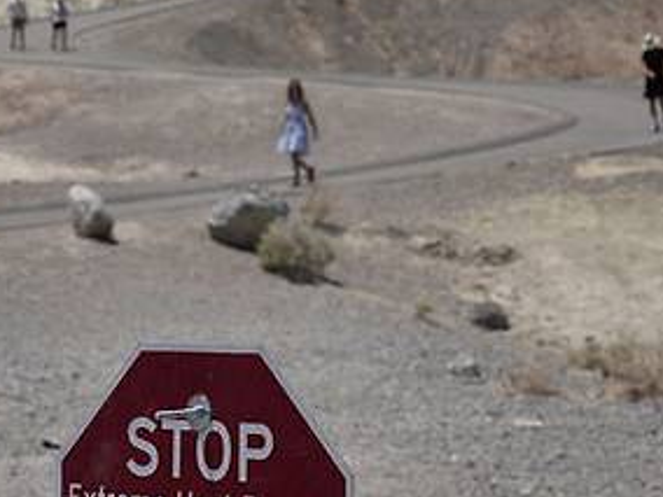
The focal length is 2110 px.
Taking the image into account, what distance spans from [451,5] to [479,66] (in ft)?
13.0

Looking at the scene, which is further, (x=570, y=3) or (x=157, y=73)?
(x=570, y=3)

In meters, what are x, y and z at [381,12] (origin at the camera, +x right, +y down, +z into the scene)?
(1.55, -7.33, 66.12)

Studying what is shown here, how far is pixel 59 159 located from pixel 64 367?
18.1 m

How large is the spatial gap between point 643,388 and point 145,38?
40.4 m

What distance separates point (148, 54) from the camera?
57.4 meters

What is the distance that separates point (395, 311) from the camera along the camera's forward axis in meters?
24.8

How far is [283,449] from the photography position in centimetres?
415

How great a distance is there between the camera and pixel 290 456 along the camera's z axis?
4.14 meters

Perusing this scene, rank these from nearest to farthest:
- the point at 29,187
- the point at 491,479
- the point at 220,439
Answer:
1. the point at 220,439
2. the point at 491,479
3. the point at 29,187

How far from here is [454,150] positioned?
37.6 meters

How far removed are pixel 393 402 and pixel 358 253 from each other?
840cm

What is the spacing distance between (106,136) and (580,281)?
14.6 metres

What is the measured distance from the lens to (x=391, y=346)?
22.7m

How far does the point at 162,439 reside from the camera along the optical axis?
4256mm

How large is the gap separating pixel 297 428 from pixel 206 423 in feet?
0.63

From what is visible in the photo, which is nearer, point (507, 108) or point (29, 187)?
point (29, 187)

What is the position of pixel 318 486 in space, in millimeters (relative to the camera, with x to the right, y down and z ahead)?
(-25, 464, 4094)

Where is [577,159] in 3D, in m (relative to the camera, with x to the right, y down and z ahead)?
(4.01, -1.44, 34.74)

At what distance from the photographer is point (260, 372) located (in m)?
4.17

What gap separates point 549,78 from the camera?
63511 millimetres

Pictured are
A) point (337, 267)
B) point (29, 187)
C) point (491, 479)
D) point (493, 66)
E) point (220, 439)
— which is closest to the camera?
point (220, 439)

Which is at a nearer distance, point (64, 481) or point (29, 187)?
point (64, 481)
